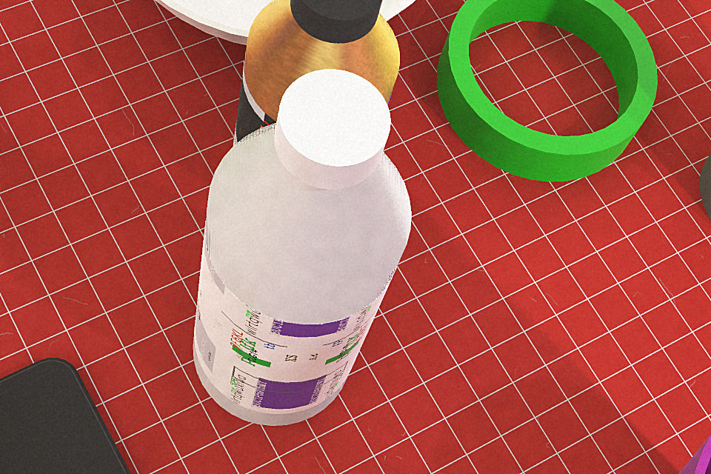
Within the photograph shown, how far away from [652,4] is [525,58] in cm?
7.5

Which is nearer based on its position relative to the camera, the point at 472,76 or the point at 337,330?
the point at 337,330

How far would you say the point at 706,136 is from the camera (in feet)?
1.839

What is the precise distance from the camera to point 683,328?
51.6 centimetres

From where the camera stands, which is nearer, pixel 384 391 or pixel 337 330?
pixel 337 330

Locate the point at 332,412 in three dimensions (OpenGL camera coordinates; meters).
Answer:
(-0.009, -0.068, -0.476)

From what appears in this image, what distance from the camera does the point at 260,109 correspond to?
441 millimetres

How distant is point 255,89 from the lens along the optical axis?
1.428 ft

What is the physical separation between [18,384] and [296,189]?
171 millimetres

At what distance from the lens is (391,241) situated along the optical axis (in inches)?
14.38

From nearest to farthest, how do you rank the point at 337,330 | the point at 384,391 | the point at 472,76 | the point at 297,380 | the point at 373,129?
the point at 373,129
the point at 337,330
the point at 297,380
the point at 384,391
the point at 472,76

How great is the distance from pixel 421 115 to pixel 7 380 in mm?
209

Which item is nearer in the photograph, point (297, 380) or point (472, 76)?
point (297, 380)

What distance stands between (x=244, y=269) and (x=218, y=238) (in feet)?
0.043

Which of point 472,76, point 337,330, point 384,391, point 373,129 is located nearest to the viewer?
point 373,129

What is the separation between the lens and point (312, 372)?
420mm

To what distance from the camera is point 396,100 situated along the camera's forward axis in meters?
0.543

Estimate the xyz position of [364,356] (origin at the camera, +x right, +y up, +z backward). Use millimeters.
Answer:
(3, -47, -488)

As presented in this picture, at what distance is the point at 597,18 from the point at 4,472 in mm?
320

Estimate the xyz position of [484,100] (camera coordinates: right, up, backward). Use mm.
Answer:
(55, 58, -521)

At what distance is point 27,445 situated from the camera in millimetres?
445

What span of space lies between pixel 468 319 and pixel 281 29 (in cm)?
15.1

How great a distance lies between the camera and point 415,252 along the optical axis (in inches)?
20.16
